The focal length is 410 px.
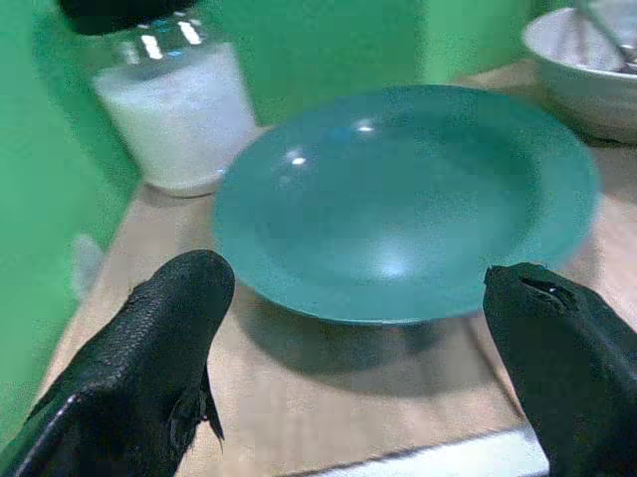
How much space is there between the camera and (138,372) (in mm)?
60

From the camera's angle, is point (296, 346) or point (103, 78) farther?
point (103, 78)

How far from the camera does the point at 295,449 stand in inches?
7.14

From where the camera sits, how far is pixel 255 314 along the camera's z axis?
9.23 inches

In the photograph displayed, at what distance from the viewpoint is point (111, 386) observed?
0.185ft

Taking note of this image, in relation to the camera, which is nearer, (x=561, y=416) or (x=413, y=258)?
(x=561, y=416)

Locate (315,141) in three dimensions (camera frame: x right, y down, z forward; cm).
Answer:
(-0.6, -7.9, 33.0)

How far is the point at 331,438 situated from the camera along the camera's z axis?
0.595 feet

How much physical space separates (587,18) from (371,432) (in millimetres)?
355

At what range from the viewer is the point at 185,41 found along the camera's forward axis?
28.7 centimetres

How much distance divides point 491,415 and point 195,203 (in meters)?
0.255

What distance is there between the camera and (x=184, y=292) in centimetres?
7.5

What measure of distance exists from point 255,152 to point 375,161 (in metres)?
0.093

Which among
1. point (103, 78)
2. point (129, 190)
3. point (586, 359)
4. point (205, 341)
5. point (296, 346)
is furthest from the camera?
point (129, 190)

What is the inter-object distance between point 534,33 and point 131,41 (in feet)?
0.957

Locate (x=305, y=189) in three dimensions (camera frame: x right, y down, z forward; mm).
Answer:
(-13, -36, 303)

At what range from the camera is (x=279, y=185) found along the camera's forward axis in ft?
0.996

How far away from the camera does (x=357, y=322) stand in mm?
183

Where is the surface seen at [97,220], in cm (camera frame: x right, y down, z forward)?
(-16.8, -1.3, 30.1)

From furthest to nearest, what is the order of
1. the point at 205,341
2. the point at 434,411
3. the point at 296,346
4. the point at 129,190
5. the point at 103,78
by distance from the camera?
the point at 129,190 → the point at 103,78 → the point at 296,346 → the point at 434,411 → the point at 205,341

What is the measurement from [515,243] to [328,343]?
113 mm

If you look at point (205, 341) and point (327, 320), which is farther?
point (327, 320)

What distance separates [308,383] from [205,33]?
0.262 m
